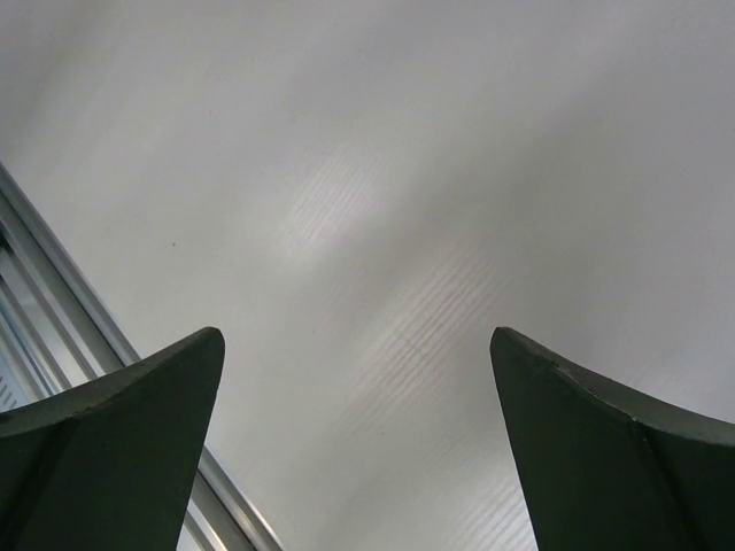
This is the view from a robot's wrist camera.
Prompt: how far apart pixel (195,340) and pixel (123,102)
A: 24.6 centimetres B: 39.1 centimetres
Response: B

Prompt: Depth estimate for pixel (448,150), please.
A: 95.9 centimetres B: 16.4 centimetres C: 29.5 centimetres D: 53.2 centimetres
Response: C

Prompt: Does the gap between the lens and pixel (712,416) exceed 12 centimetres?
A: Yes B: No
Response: A

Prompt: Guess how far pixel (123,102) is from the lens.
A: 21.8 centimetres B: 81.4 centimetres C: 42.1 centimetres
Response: C

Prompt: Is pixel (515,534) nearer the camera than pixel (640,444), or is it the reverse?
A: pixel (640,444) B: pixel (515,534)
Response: A

